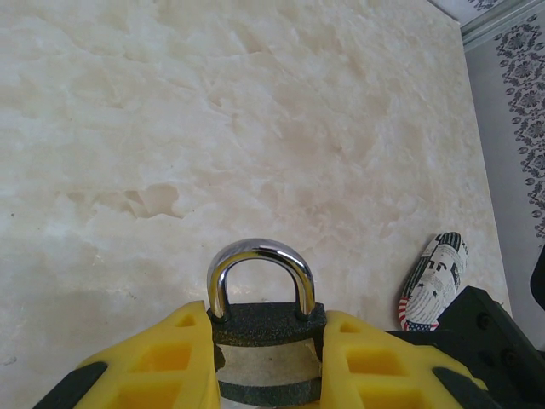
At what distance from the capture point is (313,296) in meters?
0.088

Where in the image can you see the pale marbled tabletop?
(255, 128)

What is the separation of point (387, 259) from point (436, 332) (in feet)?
0.933

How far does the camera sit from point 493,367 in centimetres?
11.7

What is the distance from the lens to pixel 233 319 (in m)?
0.088

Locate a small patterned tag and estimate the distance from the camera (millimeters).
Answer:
[434,280], 378 millimeters

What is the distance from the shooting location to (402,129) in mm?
468

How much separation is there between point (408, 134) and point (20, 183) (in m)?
0.454

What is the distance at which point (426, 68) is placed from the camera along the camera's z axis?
548mm

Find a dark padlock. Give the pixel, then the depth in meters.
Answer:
[268, 328], 0.084 meters

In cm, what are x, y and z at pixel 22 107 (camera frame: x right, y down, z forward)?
(-15.9, -6.5, 21.6)

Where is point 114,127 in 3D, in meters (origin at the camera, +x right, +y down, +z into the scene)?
(-0.113, -0.059, 0.247)

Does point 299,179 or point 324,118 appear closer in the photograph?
point 299,179

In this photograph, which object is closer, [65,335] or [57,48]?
[65,335]

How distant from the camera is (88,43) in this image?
0.248 meters

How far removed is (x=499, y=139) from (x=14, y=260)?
76.1 centimetres

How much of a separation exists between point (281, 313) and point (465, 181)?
566 mm

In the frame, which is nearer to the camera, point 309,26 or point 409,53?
point 309,26

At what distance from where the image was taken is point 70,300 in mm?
210

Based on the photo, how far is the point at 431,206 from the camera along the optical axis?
47.1 centimetres
